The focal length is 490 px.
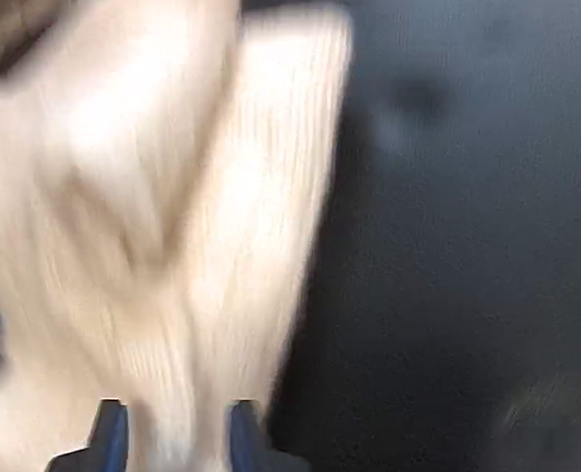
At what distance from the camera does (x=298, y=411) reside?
0.172m

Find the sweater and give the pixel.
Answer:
(137,173)

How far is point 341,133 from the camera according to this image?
0.224 metres

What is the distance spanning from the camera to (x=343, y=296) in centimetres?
18.8

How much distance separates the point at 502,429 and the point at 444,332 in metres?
0.040

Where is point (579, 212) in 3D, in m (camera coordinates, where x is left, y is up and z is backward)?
(-0.109, 0.011, -0.158)

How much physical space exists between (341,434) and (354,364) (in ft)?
0.084

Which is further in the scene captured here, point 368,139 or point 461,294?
point 368,139

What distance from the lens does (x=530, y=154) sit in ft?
0.580

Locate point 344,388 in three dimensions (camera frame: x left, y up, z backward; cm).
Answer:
(-2.1, -5.4, -17.0)

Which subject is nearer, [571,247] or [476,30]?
[571,247]

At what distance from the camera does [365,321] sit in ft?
0.586

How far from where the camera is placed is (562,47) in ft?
0.623

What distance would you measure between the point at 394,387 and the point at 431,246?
0.054 metres

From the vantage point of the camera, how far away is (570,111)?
0.577ft

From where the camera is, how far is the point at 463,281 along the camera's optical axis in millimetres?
167

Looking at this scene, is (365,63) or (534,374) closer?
(534,374)

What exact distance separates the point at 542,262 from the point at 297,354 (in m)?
0.099
